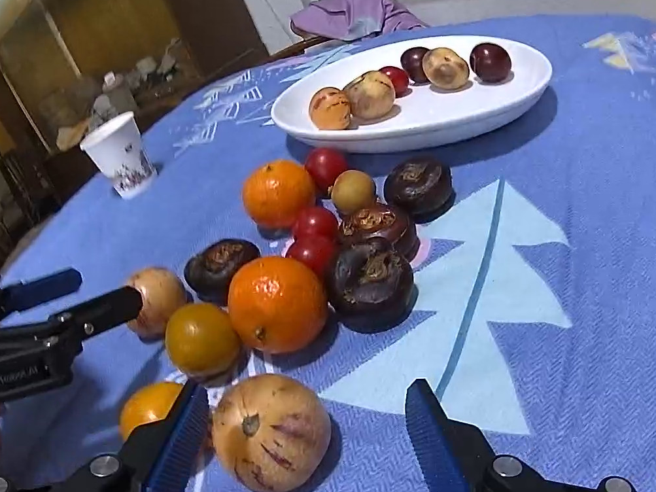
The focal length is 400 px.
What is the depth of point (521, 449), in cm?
12.0
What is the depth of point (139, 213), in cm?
38.5
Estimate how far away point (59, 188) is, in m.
1.635
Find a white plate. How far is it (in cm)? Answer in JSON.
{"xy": [482, 112], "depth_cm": 21.9}
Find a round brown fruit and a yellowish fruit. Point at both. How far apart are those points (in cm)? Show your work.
Round brown fruit: at (329, 106), depth ≈ 29.6 cm
Yellowish fruit: at (202, 342), depth ≈ 18.0 cm
Difference in the image plane ≈ 18.0 cm
Depth difference = 29.6 − 18.0 = 11.6 cm
Distance = √(difference in the image plane² + depth difference²) = √(18.0² + 11.6²) = 21.4 cm
